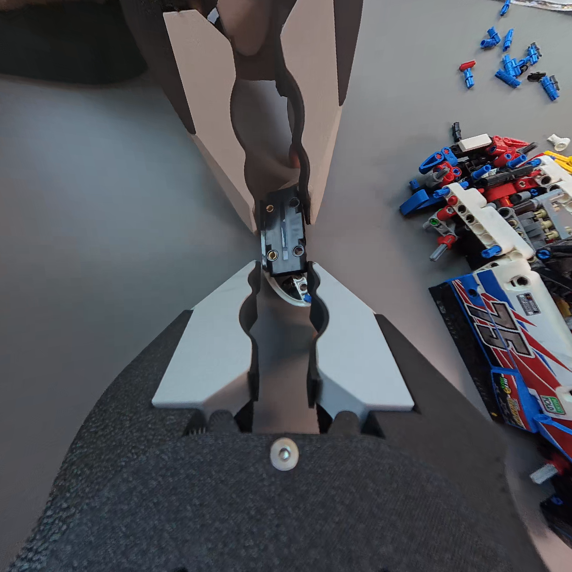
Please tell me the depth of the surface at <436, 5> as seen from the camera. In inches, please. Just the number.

9.2

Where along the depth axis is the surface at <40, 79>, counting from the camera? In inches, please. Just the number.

6.5

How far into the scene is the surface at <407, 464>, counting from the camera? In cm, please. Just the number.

4.8

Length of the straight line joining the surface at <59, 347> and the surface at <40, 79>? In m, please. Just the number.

0.184

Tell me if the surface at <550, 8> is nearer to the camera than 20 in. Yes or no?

Yes.

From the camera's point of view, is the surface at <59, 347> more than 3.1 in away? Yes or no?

Yes.

